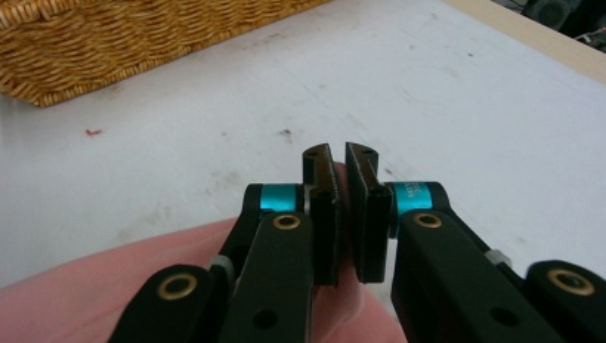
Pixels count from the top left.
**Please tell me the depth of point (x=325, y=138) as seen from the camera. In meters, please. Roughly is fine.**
The camera is 0.22 m from point (x=325, y=138).

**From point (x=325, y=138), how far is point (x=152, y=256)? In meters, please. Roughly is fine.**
Around 0.13 m, point to point.

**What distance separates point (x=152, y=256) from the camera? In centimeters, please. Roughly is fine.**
17 cm.

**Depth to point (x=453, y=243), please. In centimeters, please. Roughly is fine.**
Roughly 6 cm.

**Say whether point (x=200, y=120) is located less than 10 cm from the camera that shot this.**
No

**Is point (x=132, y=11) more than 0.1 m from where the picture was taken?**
Yes

